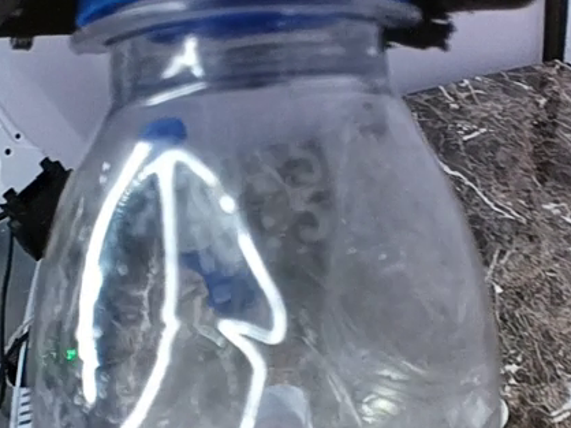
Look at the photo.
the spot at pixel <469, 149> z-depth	53.0 centimetres
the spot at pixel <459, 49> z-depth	65.4 centimetres
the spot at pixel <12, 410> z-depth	38.8 centimetres
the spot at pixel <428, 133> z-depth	56.8 centimetres
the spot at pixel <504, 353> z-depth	33.8 centimetres
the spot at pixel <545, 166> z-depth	48.3 centimetres
